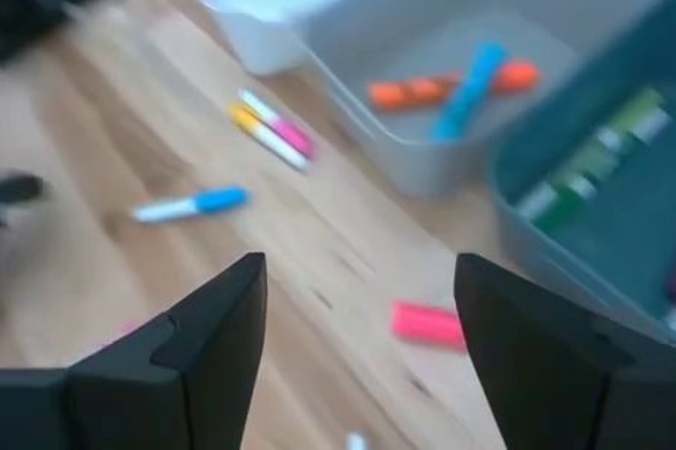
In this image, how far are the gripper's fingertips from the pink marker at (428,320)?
About 179 mm.

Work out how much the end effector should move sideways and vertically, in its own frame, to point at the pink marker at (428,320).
53 mm to the right, 110 mm down.

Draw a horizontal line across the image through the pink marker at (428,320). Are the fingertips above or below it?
Above.

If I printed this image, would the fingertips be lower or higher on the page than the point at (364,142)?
Lower.

